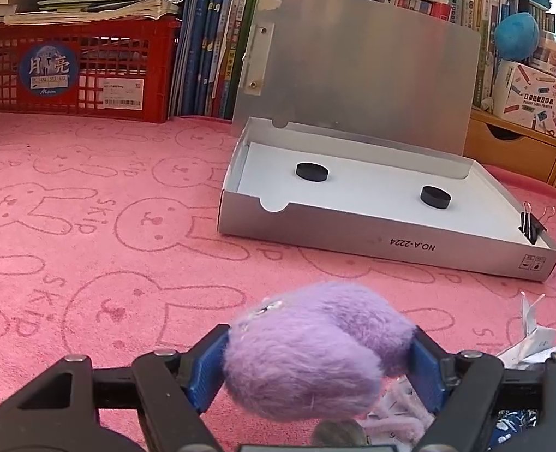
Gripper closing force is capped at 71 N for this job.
Q: What's the z-distance of the purple plush toy @ (315, 349) from the camera?
A: That's 0.112 m.
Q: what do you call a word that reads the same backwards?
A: A word that reads the same backwards is called a palindrome.
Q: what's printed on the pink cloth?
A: bunny outlines and lettering
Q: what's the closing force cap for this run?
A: The closing force is capped at 71 N.
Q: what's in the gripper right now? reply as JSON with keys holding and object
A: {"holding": true, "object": "fluffy purple item"}
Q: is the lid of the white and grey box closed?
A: no, it's open
Q: Please report the distance between the lens and the black binder clip @ (533, 226).
A: Depth: 0.347 m.
Q: how far away is point (366, 308) from the camera in this shot
A: The depth is 0.131 m.
